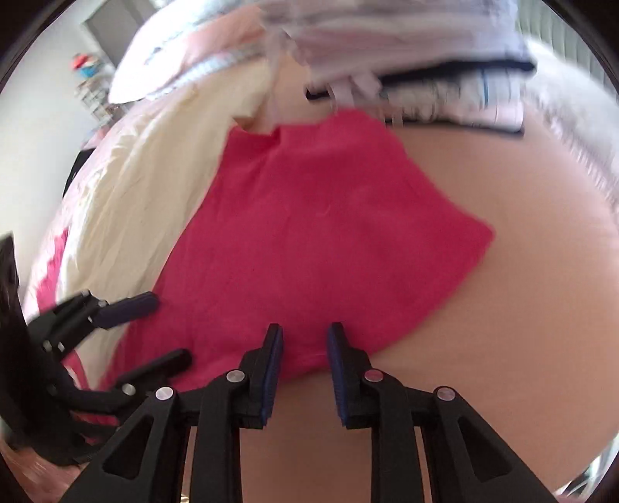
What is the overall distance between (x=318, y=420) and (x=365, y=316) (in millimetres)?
73

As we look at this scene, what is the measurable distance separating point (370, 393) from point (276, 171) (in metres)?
0.191

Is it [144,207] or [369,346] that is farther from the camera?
[144,207]

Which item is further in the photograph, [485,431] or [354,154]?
[354,154]

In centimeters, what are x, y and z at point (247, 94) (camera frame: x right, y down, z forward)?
(-12.0, -34.0, 36.5)

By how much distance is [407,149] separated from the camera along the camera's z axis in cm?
20.1

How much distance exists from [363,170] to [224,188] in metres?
0.135

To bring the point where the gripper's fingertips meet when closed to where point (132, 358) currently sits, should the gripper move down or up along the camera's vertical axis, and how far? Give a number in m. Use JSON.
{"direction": "down", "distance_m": 0.046}

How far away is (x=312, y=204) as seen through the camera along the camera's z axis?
0.598 ft

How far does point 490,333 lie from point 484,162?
0.167 meters

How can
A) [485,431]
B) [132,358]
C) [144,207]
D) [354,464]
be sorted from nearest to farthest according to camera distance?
[485,431], [354,464], [132,358], [144,207]

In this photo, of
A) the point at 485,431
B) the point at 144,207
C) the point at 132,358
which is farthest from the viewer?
the point at 144,207

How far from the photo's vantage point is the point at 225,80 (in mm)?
465

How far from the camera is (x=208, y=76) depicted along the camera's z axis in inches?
21.64

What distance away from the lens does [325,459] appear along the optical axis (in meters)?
0.119

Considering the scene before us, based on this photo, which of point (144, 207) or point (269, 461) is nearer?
point (269, 461)

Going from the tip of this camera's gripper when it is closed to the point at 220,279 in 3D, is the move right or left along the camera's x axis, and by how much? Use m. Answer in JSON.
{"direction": "left", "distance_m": 0.069}

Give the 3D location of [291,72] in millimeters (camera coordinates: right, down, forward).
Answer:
(-37, -407, 375)

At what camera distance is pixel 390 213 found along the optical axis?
0.541 ft

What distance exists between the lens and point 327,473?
0.114 m

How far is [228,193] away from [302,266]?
0.382ft

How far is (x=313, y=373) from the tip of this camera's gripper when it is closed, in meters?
0.033

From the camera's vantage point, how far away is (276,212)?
187 mm

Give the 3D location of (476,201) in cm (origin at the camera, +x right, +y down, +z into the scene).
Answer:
(14.2, -5.8, 16.4)

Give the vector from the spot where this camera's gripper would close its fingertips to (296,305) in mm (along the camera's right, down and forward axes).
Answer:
(-10, -13, 24)

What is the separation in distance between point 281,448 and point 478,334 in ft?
0.493

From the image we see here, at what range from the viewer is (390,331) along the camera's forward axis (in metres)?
0.140
